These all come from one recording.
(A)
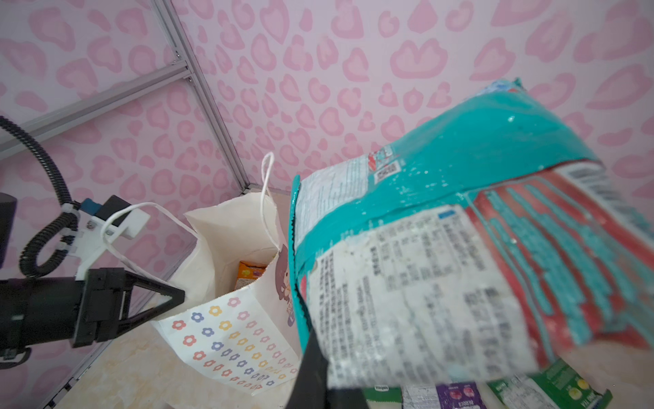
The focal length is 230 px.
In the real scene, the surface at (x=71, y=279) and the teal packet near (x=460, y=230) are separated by 34.5 centimetres, point to point.
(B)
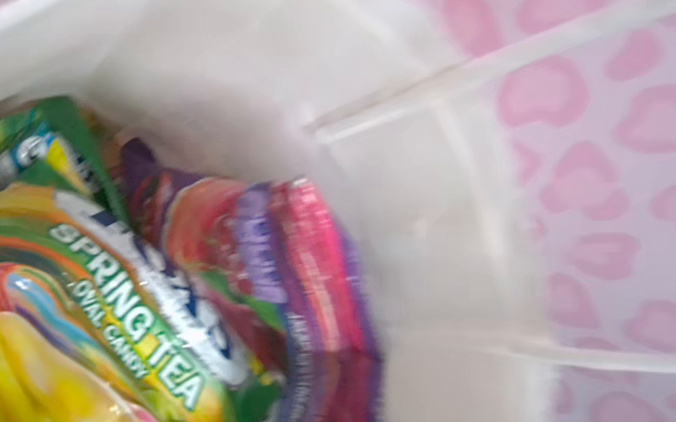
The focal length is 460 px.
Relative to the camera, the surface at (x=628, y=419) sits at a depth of 61.3 centimetres.
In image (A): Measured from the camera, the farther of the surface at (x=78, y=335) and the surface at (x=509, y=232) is the surface at (x=78, y=335).
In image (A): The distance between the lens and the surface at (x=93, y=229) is 25.5 centimetres.
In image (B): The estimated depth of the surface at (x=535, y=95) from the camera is 52.0 centimetres.
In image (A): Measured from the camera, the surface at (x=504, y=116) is 8.7 centimetres away.
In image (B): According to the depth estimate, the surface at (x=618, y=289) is 56.1 centimetres from the camera.
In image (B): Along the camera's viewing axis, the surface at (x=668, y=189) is 50.2 centimetres out.
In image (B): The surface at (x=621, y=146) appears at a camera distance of 50.5 centimetres.
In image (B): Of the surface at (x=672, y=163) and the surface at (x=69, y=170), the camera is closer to the surface at (x=69, y=170).
